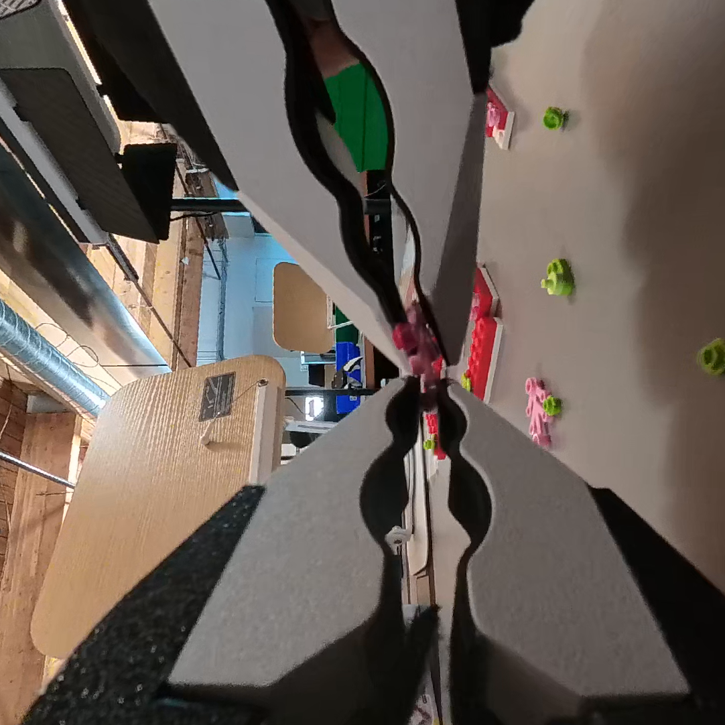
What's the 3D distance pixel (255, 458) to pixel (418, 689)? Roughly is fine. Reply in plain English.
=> The vector from pixel (255, 458) to pixel (418, 689) has a length of 11 inches.
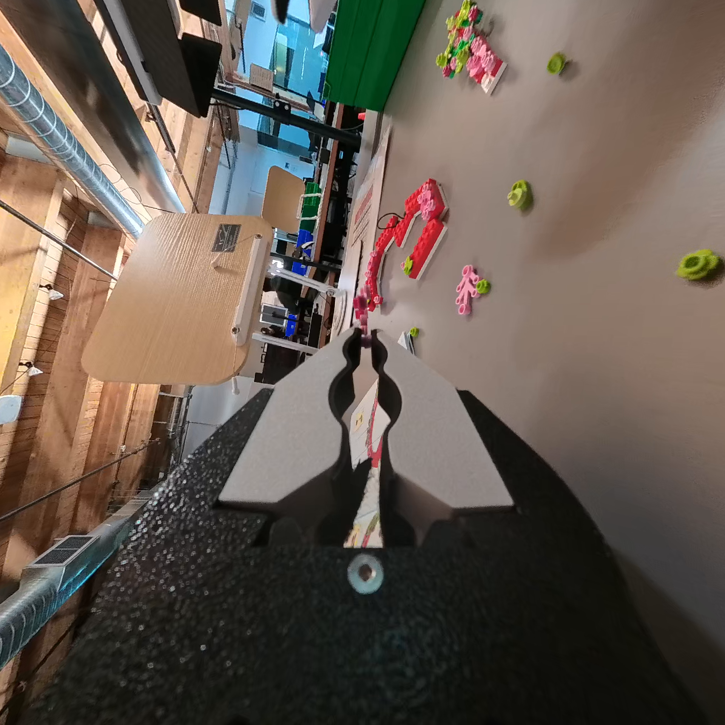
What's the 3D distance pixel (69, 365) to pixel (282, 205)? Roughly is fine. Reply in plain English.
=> The vector from pixel (69, 365) to pixel (282, 205) has a length of 148 inches.
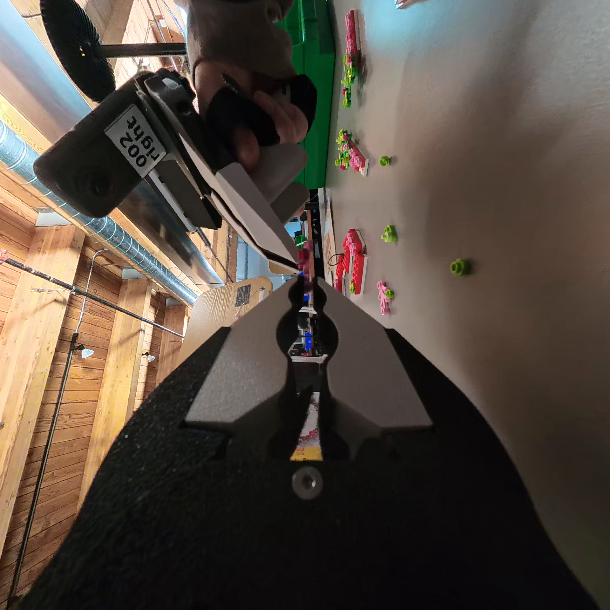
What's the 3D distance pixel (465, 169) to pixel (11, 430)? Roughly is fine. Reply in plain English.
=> The vector from pixel (465, 169) to pixel (11, 430) has a length of 124 inches.
